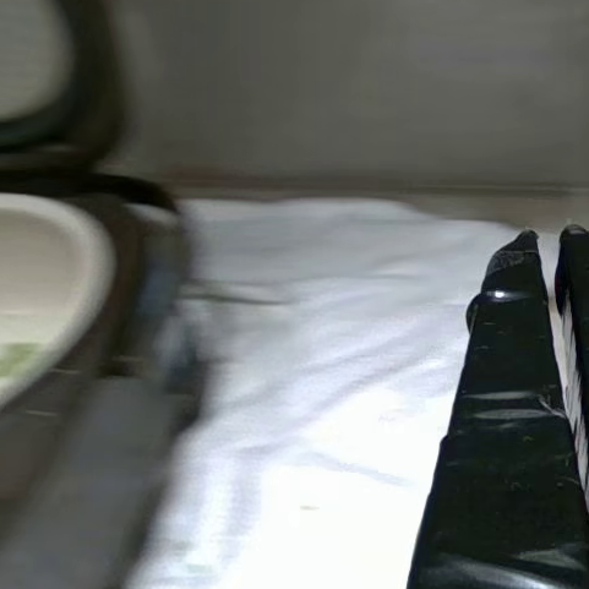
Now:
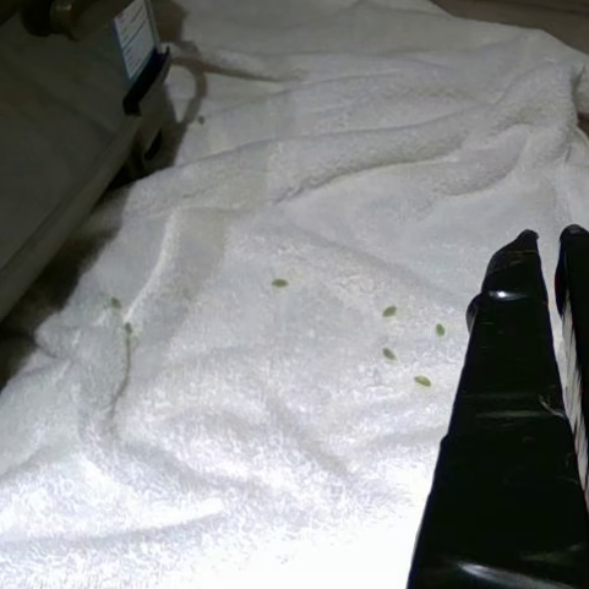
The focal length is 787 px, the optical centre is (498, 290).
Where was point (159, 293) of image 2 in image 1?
[217, 533]
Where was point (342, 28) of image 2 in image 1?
[330, 244]
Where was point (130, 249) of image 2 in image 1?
[187, 496]
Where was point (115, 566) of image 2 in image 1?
out of view
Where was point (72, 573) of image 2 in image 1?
out of view
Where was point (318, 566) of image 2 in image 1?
out of view
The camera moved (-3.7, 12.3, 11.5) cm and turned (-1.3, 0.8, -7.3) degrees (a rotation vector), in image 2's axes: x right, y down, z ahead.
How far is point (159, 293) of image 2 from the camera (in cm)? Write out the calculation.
Same point in image 1: (217, 533)
Lens distortion: small
With the camera's turn undone = (217, 533) rotated by (1.3, -0.8, 7.3) degrees = (179, 477)
Shift in y = 477 - 293 = 184 px
Pixels from centre = 477 - 290 = 187 px
Depth = (focal length * move down - pixels from centre * move ahead) / shift = (787 * 12.3 - 187 * 11.5) / 184 = (9680.1 - 2150.5) / 184 = 7529.6 / 184 = 40.9 cm
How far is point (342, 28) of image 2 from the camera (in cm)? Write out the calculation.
Same point in image 1: (330, 244)
Lens distortion: small
With the camera's turn undone = (330, 244) rotated by (1.3, -0.8, 7.3) degrees = (327, 204)
Shift in y = 204 - 28 = 176 px
Pixels from centre = 204 - 290 = -86 px
Depth = (focal length * move down - pixels from centre * move ahead) / shift = (787 * 12.3 - (-86) * 11.5) / 176 = (9680.1 - (-989)) / 176 = 10669.1 / 176 = 60.6 cm
